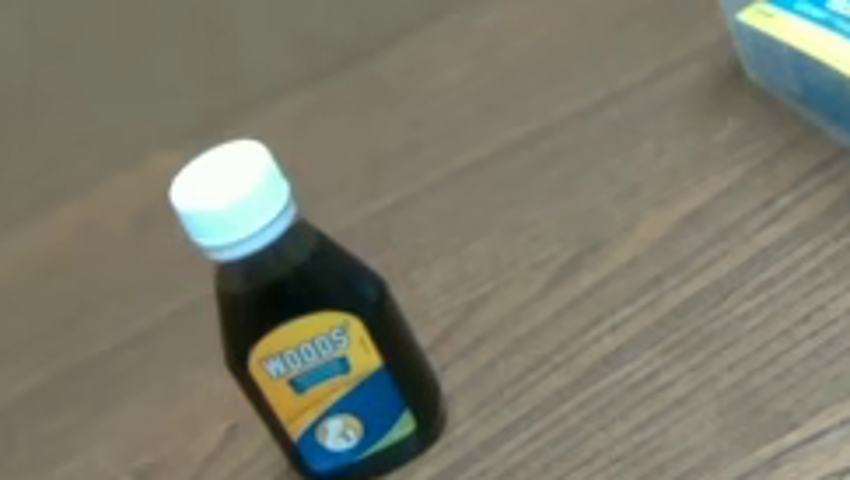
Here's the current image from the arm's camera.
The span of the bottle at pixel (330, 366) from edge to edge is 0.048 m.
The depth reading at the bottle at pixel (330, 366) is 0.326 m.
